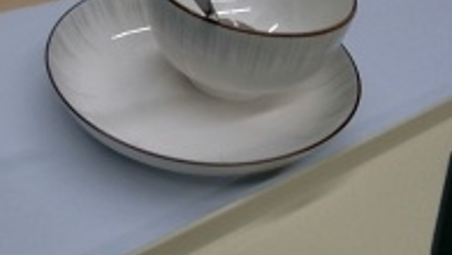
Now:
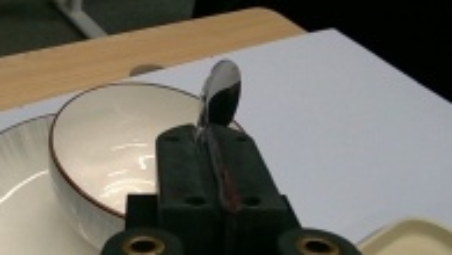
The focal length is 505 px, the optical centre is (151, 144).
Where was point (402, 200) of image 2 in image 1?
out of view
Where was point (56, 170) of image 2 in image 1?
[163, 0]
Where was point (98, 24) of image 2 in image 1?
out of view
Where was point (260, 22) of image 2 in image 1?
out of view
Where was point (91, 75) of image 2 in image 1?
out of view
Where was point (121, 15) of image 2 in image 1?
out of view
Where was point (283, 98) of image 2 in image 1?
out of view
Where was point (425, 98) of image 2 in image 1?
out of view
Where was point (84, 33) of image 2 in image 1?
out of view
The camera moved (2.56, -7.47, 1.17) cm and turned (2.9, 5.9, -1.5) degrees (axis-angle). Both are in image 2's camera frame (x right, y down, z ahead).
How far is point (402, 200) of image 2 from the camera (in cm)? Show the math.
Same point in image 1: out of view, so can't triangulate
Depth by eye: about 38.1 cm
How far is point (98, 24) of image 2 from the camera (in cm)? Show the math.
Same point in image 1: out of view, so can't triangulate
Depth by eye: about 187.3 cm
